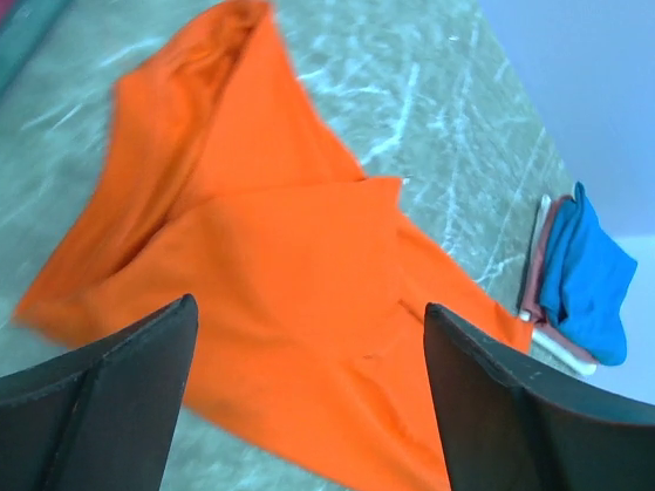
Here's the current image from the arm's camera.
Between the spot at pixel (452,250) and the spot at pixel (339,258), what's closest to the camera? Return JSON. Answer: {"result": "spot at pixel (339,258)"}
Report the depth value at the spot at pixel (295,176). I need it in millimetres. Return JSON. Answer: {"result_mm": 349}
From the spot at pixel (322,449), how far is the spot at pixel (452,250) in millimetres? Return JSON. Answer: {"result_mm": 271}
Give me the depth of the spot at pixel (533,377). I need it in millimetres. Return JSON. Answer: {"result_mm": 85}
